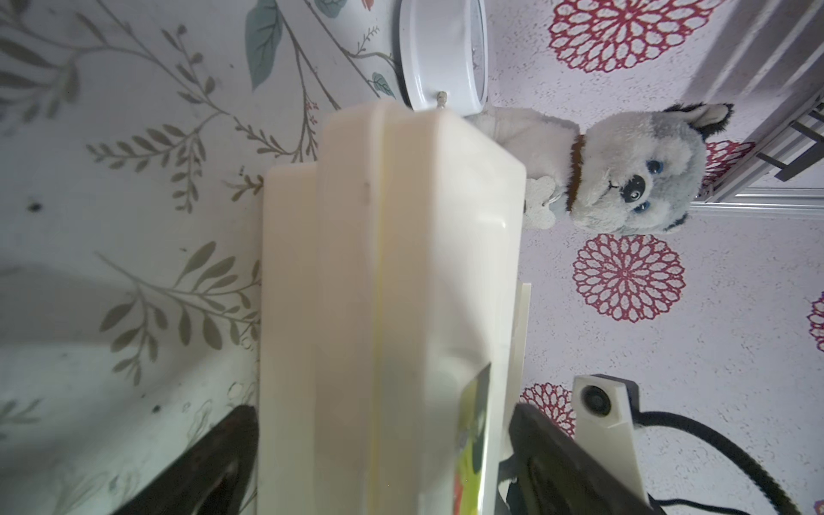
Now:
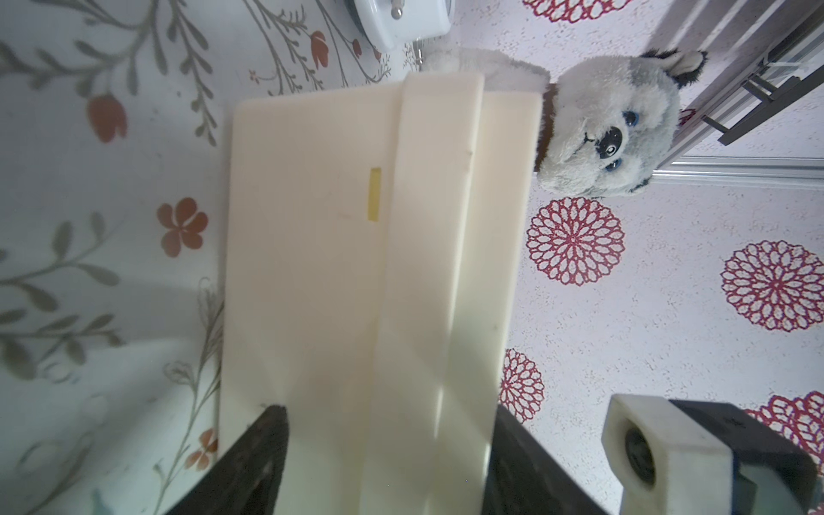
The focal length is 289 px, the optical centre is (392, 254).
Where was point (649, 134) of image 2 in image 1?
[675, 180]
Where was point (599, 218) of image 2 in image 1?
[654, 251]
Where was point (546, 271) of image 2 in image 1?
[595, 305]
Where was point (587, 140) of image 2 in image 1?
[612, 187]
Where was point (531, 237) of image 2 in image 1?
[577, 270]
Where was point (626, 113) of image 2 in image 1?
[650, 162]
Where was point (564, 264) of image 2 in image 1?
[616, 298]
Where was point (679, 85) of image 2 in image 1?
[704, 135]
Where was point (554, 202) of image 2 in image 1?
[601, 235]
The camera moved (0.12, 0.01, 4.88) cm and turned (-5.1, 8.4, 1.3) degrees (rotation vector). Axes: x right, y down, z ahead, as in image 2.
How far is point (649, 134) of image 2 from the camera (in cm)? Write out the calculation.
Same point in image 1: (675, 180)
Lens distortion: small
Without the rotation = (675, 180) rotated by (5.1, -8.4, -1.3) degrees = (606, 157)
Disparity in x = 606 - 649 = -43 px
Pixels from centre = 606 - 392 = 214 px
Depth = (focal length * move right - pixels from centre * move ahead) / disparity = (289 * 0.12 - 214 * 4.88) / (-43) = (34.68 - 1044.32) / (-43) = -1009.64 / (-43) = 23.5 cm
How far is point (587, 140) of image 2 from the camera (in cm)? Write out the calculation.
Same point in image 1: (612, 187)
Lens distortion: small
Without the rotation = (612, 187) rotated by (5.1, -8.4, -1.3) degrees = (554, 163)
Disparity in x = 554 - 587 = -33 px
Pixels from centre = 554 - 392 = 162 px
Depth = (focal length * move right - pixels from centre * move ahead) / disparity = (289 * 0.12 - 162 * 4.88) / (-33) = (34.68 - 790.56) / (-33) = -755.88 / (-33) = 22.9 cm
